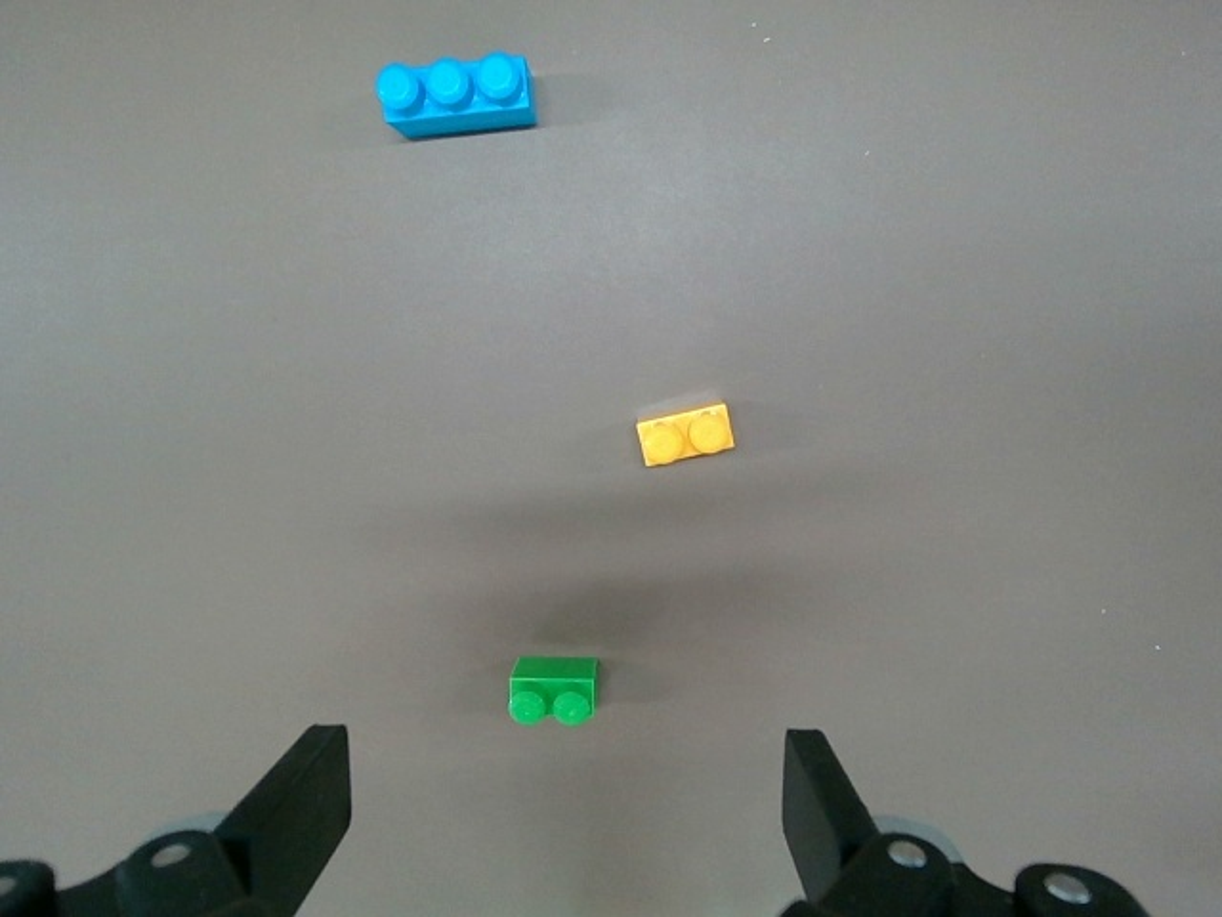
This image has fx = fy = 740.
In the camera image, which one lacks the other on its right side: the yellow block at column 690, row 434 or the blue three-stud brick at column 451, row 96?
the yellow block
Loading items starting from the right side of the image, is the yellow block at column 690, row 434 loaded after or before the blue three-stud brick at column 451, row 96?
before
